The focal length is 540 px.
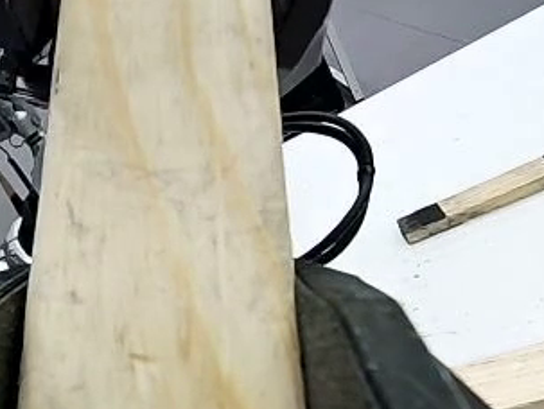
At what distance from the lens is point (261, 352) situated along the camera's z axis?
0.078m

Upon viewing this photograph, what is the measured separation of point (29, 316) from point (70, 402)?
14mm

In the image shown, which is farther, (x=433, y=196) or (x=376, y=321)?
(x=433, y=196)

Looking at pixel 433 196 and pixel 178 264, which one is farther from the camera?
pixel 433 196

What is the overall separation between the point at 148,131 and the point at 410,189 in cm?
43.8

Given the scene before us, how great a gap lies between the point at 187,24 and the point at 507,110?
49.6 centimetres

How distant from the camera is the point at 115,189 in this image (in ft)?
0.279

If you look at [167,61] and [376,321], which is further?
[167,61]

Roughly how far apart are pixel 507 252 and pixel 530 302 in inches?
1.98

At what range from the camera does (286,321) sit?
0.266 feet

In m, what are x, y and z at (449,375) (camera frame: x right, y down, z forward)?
(0.019, 0.019, 0.065)

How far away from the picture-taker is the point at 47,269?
0.077 metres

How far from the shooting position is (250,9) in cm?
10.6

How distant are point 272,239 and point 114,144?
0.030 metres

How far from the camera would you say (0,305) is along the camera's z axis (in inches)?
2.77

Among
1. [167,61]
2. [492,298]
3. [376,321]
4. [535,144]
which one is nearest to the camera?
[376,321]

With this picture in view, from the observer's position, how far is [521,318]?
33.8cm

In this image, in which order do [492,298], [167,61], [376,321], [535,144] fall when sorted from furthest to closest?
1. [535,144]
2. [492,298]
3. [167,61]
4. [376,321]

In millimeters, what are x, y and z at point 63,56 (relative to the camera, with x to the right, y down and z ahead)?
(-37, -27, 95)

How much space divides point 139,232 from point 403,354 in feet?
0.135

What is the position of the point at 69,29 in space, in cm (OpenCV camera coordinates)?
(-3.7, -3.2, 9.7)

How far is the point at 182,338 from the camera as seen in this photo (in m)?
0.076

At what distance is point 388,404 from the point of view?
59 millimetres
